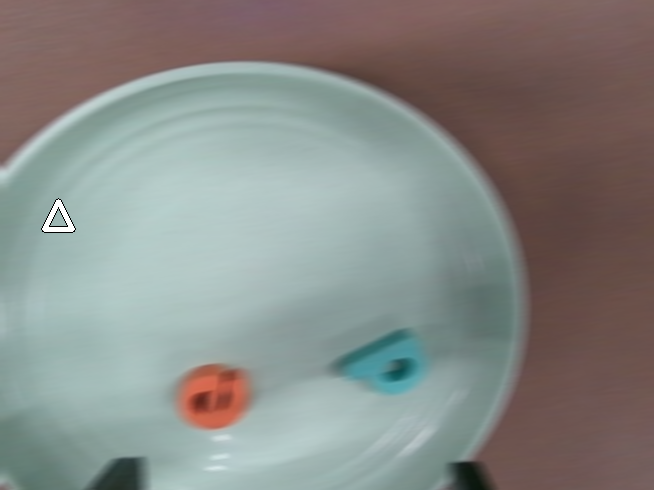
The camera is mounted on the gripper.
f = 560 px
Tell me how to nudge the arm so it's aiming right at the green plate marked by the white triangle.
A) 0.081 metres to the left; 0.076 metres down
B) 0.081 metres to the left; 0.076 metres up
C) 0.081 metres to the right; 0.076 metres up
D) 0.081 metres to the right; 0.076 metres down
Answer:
B) 0.081 metres to the left; 0.076 metres up
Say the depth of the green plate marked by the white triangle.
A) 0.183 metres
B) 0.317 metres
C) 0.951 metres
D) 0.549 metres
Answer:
A) 0.183 metres
